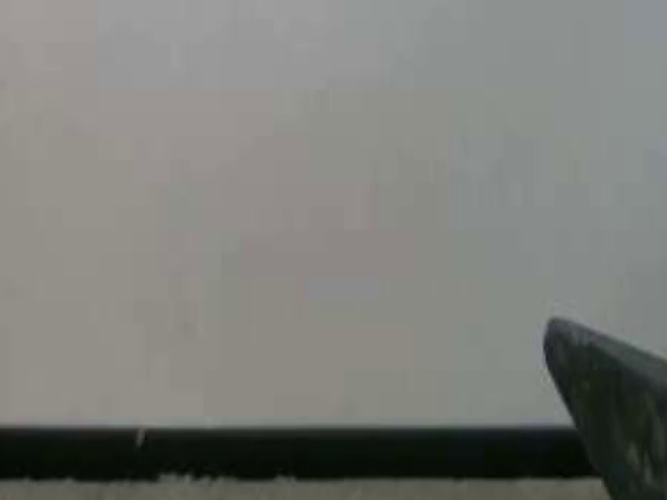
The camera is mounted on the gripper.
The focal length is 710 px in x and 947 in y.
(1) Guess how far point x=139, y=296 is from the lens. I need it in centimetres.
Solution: about 73.5 centimetres
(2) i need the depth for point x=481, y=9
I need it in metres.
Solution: about 0.725 metres
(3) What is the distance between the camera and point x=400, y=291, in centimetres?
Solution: about 79.8 centimetres
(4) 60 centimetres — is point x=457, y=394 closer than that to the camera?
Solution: no
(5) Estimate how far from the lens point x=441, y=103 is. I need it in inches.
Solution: about 29.3 inches
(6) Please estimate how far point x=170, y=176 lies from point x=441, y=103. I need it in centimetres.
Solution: about 27.5 centimetres
